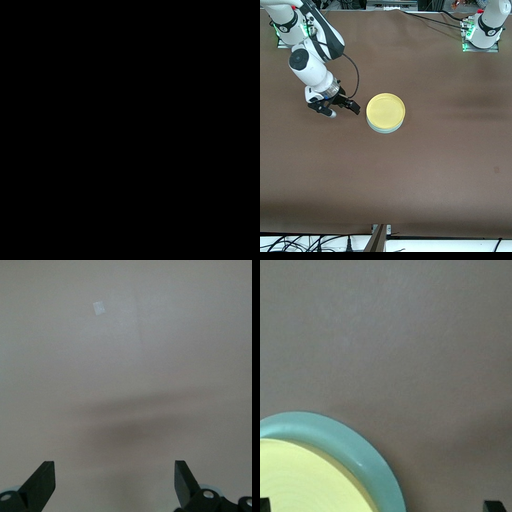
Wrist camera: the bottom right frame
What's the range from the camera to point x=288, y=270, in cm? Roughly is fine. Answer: 29 centimetres
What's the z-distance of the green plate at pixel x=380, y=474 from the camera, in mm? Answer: 283 millimetres
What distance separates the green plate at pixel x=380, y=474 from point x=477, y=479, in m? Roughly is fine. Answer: 0.07 metres
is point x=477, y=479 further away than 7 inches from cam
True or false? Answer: true
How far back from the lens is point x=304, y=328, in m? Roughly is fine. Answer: 0.30 metres
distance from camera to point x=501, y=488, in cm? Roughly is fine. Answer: 26 centimetres
